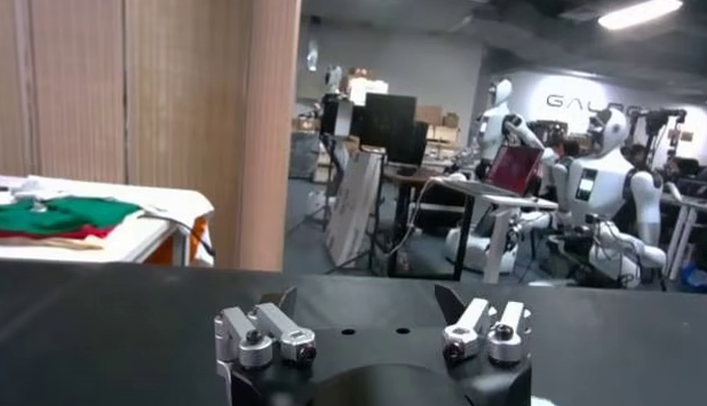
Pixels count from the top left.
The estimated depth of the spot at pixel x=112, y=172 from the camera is 1.58 metres.
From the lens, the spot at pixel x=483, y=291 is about 0.63 metres away.
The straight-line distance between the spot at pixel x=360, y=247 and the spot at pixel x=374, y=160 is 0.65 metres.
